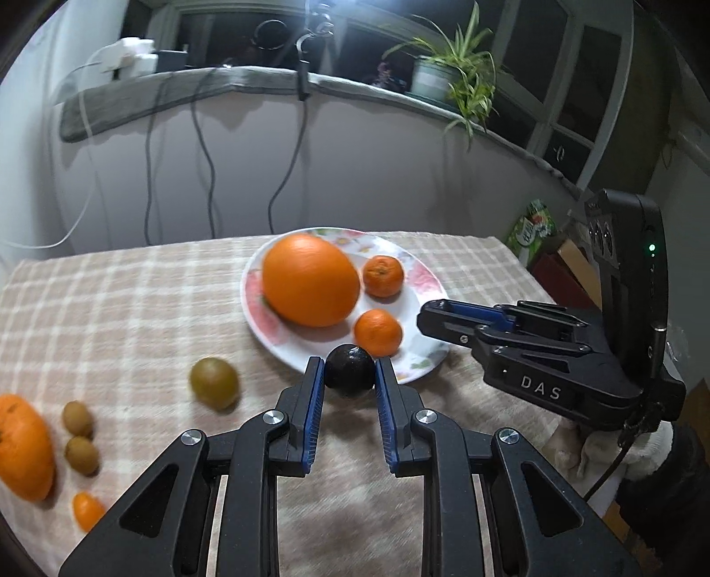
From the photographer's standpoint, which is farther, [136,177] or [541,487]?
[136,177]

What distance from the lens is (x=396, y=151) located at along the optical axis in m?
0.466

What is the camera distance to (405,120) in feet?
1.385

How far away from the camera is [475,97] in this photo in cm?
32.3

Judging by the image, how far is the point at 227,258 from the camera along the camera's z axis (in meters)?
0.260

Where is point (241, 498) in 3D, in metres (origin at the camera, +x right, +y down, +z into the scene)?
(-0.024, 0.045, 0.044)

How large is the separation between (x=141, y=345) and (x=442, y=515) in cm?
22.0

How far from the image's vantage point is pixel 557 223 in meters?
0.854

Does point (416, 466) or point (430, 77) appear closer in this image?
point (416, 466)

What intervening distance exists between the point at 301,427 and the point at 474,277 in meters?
0.336

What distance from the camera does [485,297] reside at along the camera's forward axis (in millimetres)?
319

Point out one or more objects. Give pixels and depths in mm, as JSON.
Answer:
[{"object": "checked tablecloth", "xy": [133, 302], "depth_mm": 188}, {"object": "greenish fruit", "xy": [213, 383], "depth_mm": 142}]

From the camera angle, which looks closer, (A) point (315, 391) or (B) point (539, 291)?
(A) point (315, 391)

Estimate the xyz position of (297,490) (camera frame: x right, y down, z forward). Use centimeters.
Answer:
(-3.1, 11.4, 12.7)

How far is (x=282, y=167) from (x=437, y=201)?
364mm

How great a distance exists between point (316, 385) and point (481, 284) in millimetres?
310

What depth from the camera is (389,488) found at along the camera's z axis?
0.138 metres

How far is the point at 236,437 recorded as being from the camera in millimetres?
65
